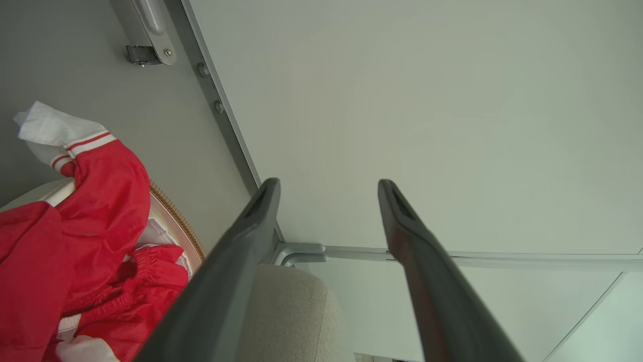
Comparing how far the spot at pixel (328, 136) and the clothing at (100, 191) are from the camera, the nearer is the clothing at (100, 191).
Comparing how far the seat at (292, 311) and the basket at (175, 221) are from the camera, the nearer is the basket.
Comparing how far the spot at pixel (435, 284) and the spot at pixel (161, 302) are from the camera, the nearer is the spot at pixel (435, 284).
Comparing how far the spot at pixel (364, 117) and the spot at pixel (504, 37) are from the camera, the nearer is the spot at pixel (504, 37).
